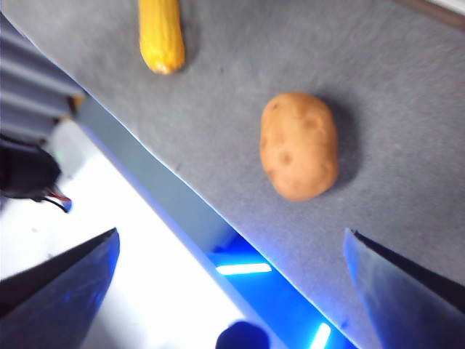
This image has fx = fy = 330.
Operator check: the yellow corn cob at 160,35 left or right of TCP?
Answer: Left
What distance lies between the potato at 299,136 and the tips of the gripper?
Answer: Approx. 14.7 centimeters
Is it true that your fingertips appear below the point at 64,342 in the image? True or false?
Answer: False
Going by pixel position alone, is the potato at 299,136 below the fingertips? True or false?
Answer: False
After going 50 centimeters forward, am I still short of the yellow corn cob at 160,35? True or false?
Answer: False
